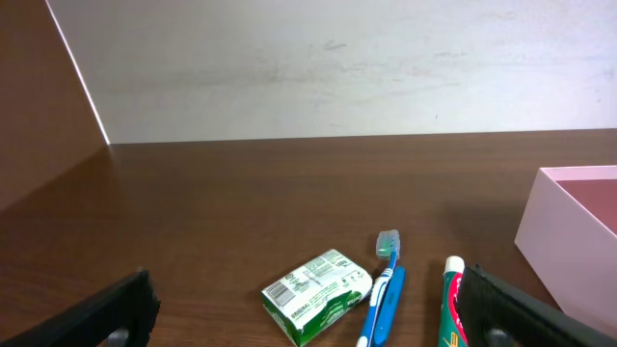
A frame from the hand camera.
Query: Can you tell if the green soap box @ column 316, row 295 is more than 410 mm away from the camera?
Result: no
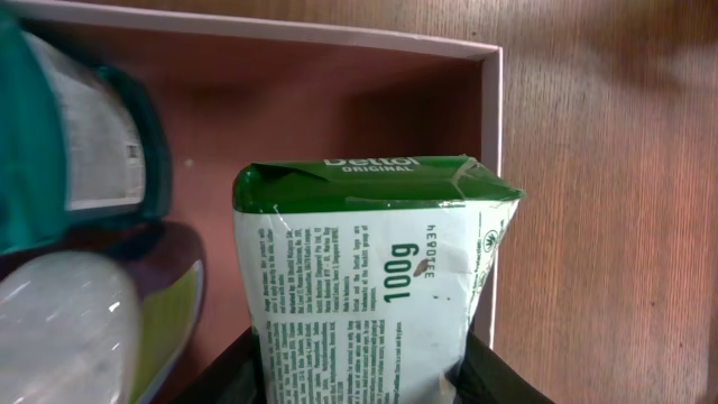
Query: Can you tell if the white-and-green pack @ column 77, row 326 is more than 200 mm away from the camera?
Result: no
